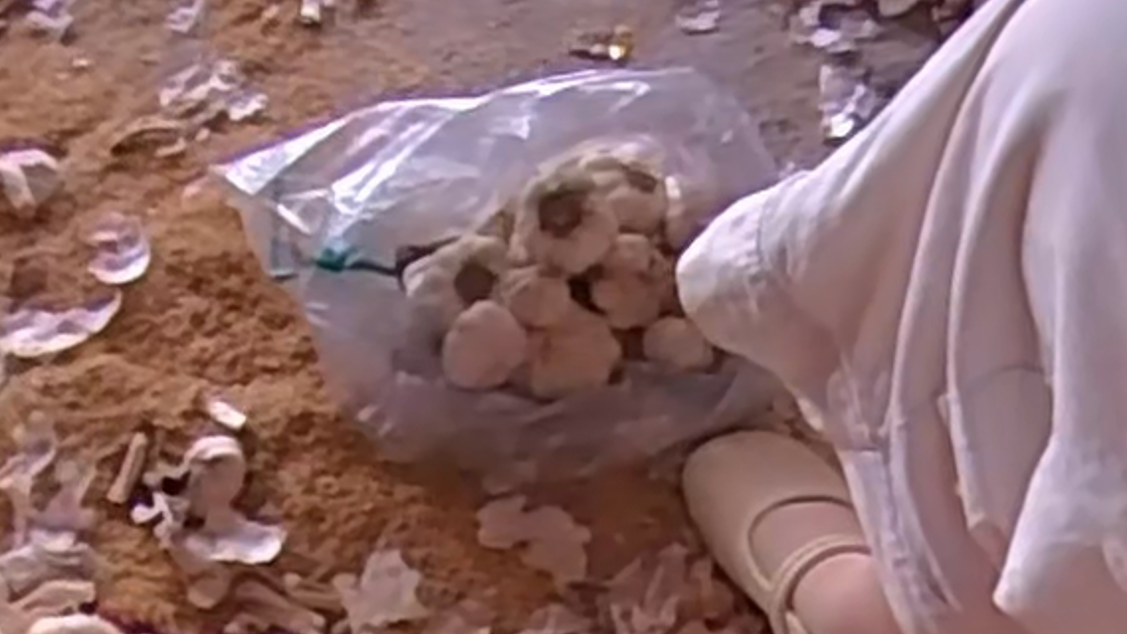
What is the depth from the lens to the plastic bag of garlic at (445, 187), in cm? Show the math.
Opposite edges: (217, 169), (778, 165)
True span parallel to the image plane ~ 35.4 cm
Span in pixels = sqrt((778 - 217)**2 + (169 - 165)**2) = 561 px
Focal length ~ 1440 px
Depth = focal length * true span / span in pixels = 1440 * 35.4 / 561 = 90.9 cm
